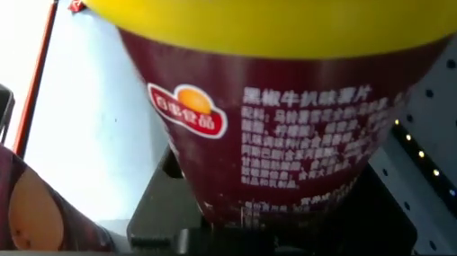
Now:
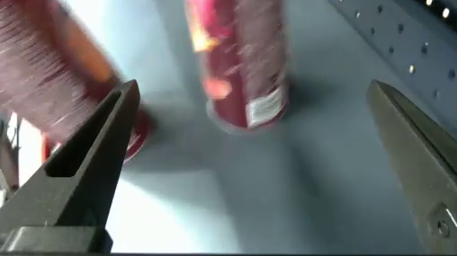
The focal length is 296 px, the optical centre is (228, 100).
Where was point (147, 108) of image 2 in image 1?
[111, 238]
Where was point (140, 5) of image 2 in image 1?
[133, 97]
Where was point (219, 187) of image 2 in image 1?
out of view
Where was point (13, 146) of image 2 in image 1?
out of view
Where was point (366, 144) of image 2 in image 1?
out of view
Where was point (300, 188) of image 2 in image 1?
out of view
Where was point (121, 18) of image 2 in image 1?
[110, 109]
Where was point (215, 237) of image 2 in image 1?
out of view
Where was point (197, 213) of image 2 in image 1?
out of view
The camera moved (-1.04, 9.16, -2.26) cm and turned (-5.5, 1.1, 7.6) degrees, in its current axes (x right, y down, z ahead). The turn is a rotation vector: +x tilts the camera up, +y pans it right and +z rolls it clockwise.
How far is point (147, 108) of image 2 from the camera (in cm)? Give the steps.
Same point in image 1: (111, 238)
Lens distortion: small
Without the rotation = (111, 238) rotated by (5.5, -1.1, -7.6) degrees = (126, 220)
Disparity in y = 220 - 108 = 112 px
Pixels from centre = 220 - 100 = 120 px
Depth = (focal length * move down - pixels from centre * move ahead) / disparity = (296 * 9.16 - 120 * (-2.26)) / 112 = (2711.36 - (-271.2)) / 112 = 2982.56 / 112 = 26.6 cm
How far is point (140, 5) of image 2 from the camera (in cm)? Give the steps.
Same point in image 1: (133, 97)
Lens distortion: small
Without the rotation = (133, 97) rotated by (5.5, -1.1, -7.6) degrees = (125, 82)
Disparity in y = 82 - 5 = 77 px
Pixels from centre = 82 - 100 = -18 px
Depth = (focal length * move down - pixels from centre * move ahead) / disparity = (296 * 9.16 - (-18) * (-2.26)) / 77 = (2711.36 - 40.68) / 77 = 2670.68 / 77 = 34.7 cm
